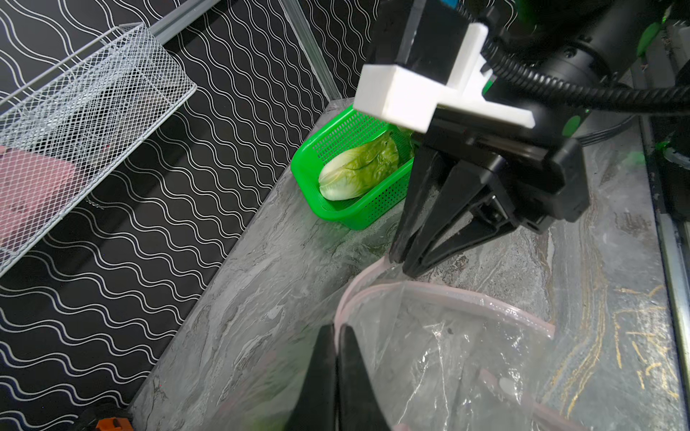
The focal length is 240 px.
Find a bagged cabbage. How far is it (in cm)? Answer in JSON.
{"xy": [362, 165], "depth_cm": 45.2}
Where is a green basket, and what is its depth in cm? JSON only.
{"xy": [353, 129], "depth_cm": 58.9}
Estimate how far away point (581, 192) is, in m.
0.134
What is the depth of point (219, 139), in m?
0.609
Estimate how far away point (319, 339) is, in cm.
8.4
